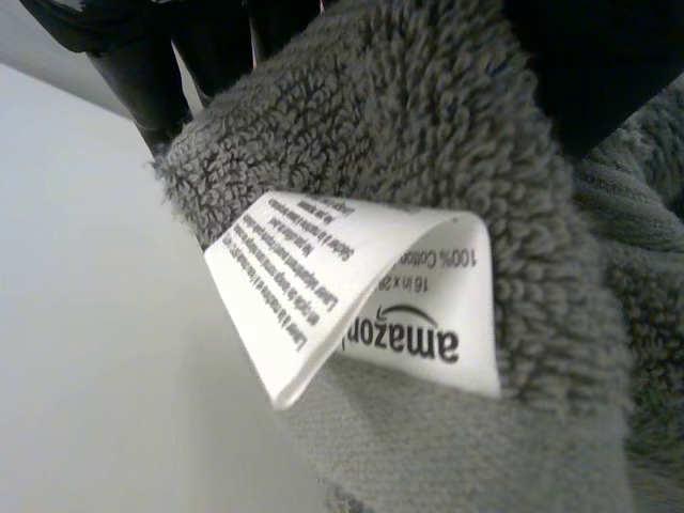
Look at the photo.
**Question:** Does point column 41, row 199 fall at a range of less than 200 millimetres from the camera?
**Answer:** no

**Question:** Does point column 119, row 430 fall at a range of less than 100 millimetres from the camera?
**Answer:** no

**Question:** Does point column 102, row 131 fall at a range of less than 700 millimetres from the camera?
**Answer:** yes

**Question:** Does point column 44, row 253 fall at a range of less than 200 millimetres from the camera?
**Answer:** no

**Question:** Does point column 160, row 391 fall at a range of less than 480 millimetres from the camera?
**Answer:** yes

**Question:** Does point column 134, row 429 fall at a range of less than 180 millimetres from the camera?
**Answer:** no

